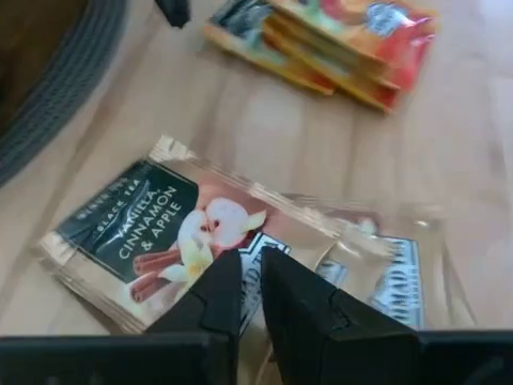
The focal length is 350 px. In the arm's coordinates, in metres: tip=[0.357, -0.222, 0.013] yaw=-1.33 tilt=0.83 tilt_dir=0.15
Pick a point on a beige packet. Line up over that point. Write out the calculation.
Beige packet: pixel (181, 212)
Going straight down, the gripper lands at: (237, 273)
Gap right in the image ≈ -0.022 m
Gap up in the image ≈ 0.019 m
Image right, in the arm's axes = (cos(yaw), sin(yaw)) = (cos(-1.33), sin(-1.33)) = (0.238, -0.971)
Image up, in the arm's axes = (-sin(yaw), cos(yaw)) = (0.971, 0.238)
Move = gap right * image right + gap up * image up = -0.022 * (0.238, -0.971) + 0.019 * (0.971, 0.238) = (0.013, 0.026) m
Target = tip + move = (0.357, -0.222) + (0.013, 0.026) = (0.370, -0.196) m
Length of the move = sqrt(0.013^2 + 0.026^2) = 0.029 m
Lined up before the move (within 0.02 m)? 0.029 >= 0.02, so no
